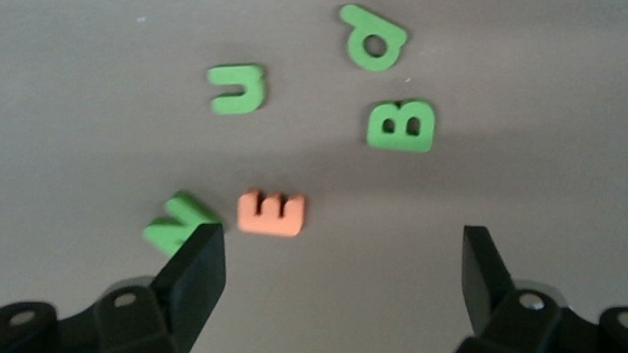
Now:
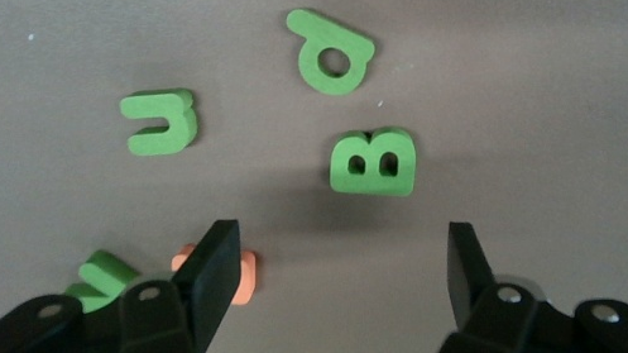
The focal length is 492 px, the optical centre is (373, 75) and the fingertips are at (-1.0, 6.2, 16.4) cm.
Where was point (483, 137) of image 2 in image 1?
[488, 109]
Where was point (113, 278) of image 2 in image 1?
[192, 212]
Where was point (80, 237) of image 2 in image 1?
[166, 178]
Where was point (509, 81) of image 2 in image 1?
[511, 68]
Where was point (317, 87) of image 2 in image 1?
[361, 65]
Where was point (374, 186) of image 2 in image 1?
[401, 143]
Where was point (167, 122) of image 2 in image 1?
[243, 88]
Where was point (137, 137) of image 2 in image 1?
[219, 99]
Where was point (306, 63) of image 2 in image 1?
[353, 46]
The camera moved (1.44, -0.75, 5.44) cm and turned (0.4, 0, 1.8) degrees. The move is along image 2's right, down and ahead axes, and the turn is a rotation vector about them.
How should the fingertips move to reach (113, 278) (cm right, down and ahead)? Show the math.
Same point in image 1: (192, 212)
Lens distortion: small
Corrected for the turn = (192, 212) rotated by (-0.4, 0, -1.8) degrees = (196, 221)
Disparity in x = 196 - 113 = 83 px
Pixels from centre = 196 - 373 = -177 px
Depth = (focal length * move right - pixels from centre * move ahead) / disparity = (492 * 1.44 - (-177) * 5.44) / 83 = (708.48 - (-962.88)) / 83 = 1671.36 / 83 = 20.1 cm
Right of the camera ≈ -10.8 cm
Down from the camera ≈ 8.4 cm
From the fingertips = (right, down, depth) - fingertips = (-10.8, 8.4, 20.1) - (-1.0, 6.2, 16.4) = (-9.8, 2.2, 3.7) cm
Between the fingers? no
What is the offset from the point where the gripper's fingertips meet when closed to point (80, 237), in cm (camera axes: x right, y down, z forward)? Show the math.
Same point in image 1: (166, 178)
Lens distortion: small
Corrected for the turn = (166, 178) rotated by (-0.4, 0, -1.8) degrees = (169, 188)
Disparity in x = 169 - 80 = 89 px
Pixels from centre = 169 - 373 = -204 px
Depth = (focal length * move right - pixels from centre * move ahead) / disparity = (492 * 1.44 - (-204) * 5.44) / 89 = (708.48 - (-1109.76)) / 89 = 1818.24 / 89 = 20.4 cm
Right of the camera ≈ -12.3 cm
Down from the camera ≈ 6.8 cm
From the fingertips = (right, down, depth) - fingertips = (-12.3, 6.8, 20.4) - (-1.0, 6.2, 16.4) = (-11.3, 0.6, 4.0) cm
Between the fingers? no
